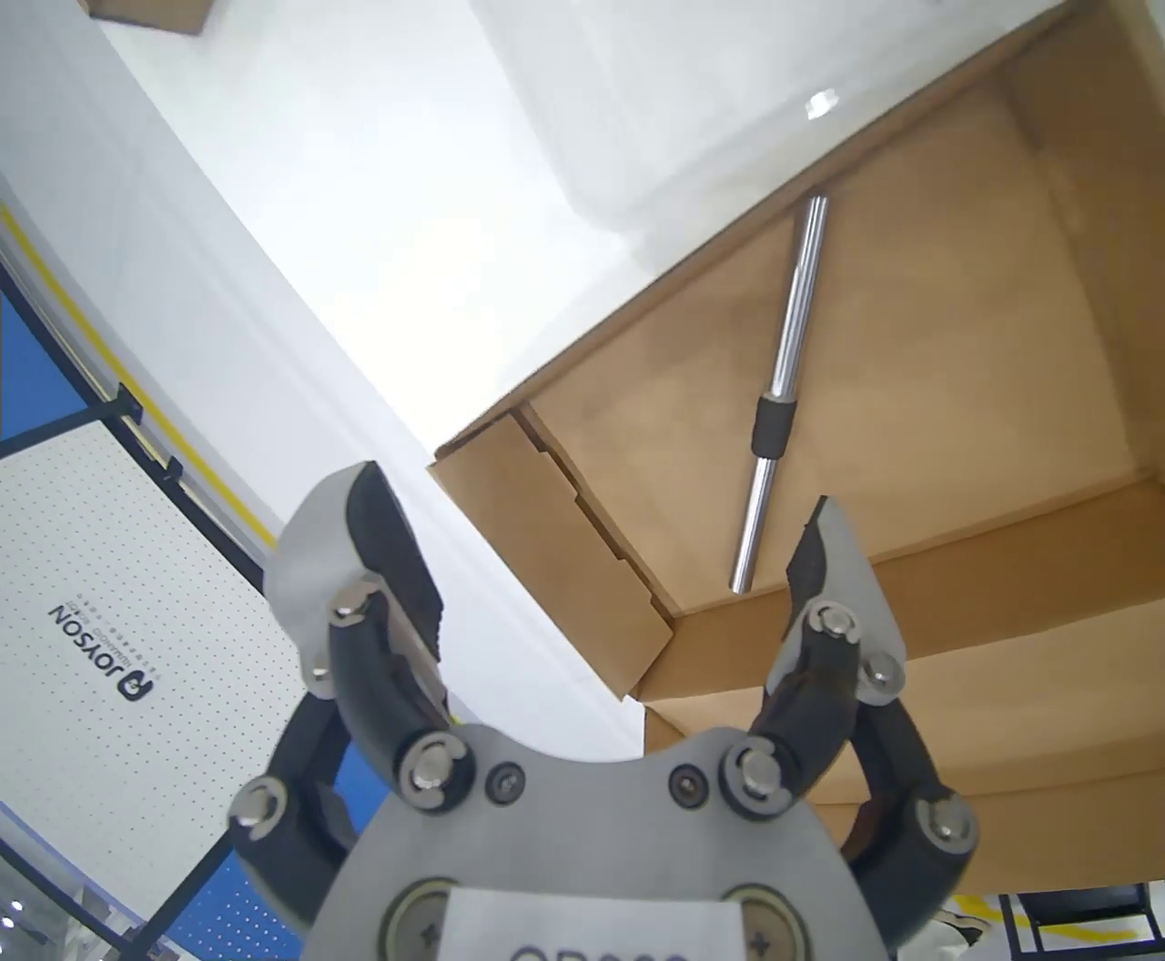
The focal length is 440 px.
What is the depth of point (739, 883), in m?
0.052
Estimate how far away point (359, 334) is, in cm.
30.7
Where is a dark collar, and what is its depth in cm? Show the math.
Location: (779, 400)
Endpoints: (768, 457), (777, 398)
Size in the image = √((777 − 768)² + (457 − 398)²) = 60 px
Physical size ≈ 3.1 cm
Depth = focal length × physical size / size in the image = 440 × 3.1 / 60 = 22.7 cm
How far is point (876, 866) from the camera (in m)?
0.061
